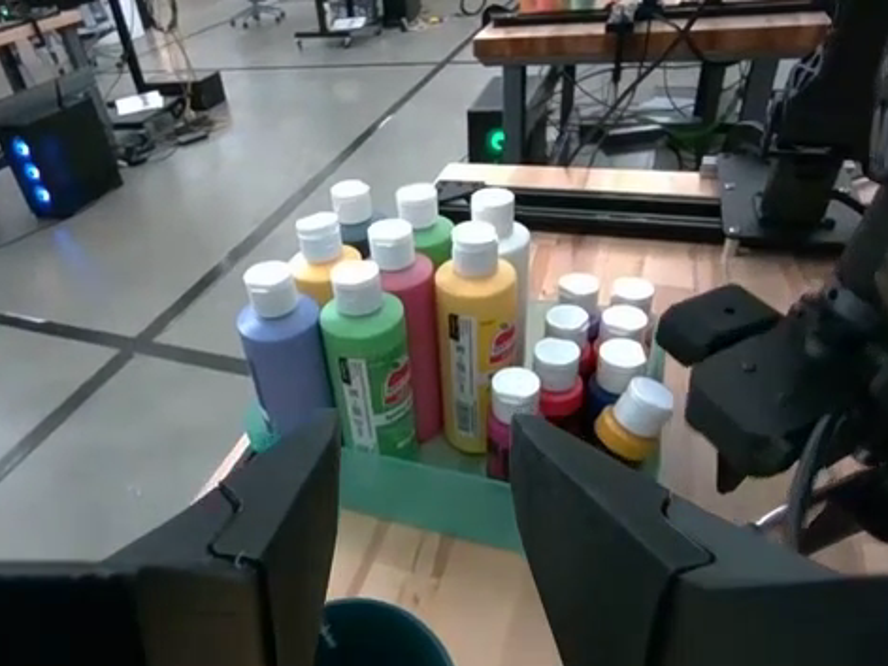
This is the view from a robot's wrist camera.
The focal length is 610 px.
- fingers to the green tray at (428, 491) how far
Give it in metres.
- 0.261 metres
